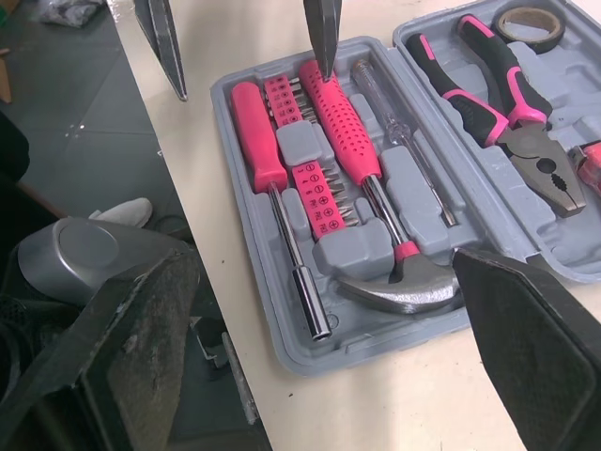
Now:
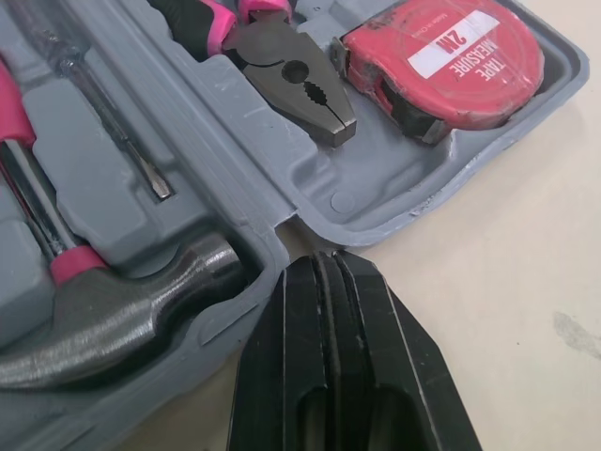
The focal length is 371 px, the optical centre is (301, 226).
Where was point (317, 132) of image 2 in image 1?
[555, 206]
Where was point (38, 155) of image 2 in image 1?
[391, 188]
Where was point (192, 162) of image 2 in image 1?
[479, 209]
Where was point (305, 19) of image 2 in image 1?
[551, 125]
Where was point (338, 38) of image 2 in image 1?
[579, 146]
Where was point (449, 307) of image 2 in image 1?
out of view
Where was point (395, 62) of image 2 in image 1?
out of view
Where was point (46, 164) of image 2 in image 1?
[395, 193]
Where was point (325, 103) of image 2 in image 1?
[565, 190]
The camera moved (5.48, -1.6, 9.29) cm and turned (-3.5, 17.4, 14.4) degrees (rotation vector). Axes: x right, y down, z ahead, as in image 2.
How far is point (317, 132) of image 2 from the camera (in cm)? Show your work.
In image 1: (555, 206)
Lens distortion: small
Corrected for the turn = (555, 206) rotated by (3.5, -17.4, -14.4) degrees = (403, 146)
Parallax in x = 403 - 317 = 86 px
Pixels from centre = 403 - 301 = 102 px
Depth = (focal length * move right - pixels from centre * move ahead) / parallax = (371 * 5.48 - 102 * 9.29) / 86 = (2033.08 - 947.58) / 86 = 1085.5 / 86 = 12.6 cm
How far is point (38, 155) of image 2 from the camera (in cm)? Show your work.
In image 1: (391, 188)
Lens distortion: small
Corrected for the turn = (391, 188) rotated by (3.5, -17.4, -14.4) degrees = (263, 159)
Parallax in x = 263 - 38 = 225 px
Pixels from centre = 263 - 301 = -38 px
Depth = (focal length * move right - pixels from centre * move ahead) / parallax = (371 * 5.48 - (-38) * 9.29) / 225 = (2033.08 - (-353.02)) / 225 = 2386.1 / 225 = 10.6 cm
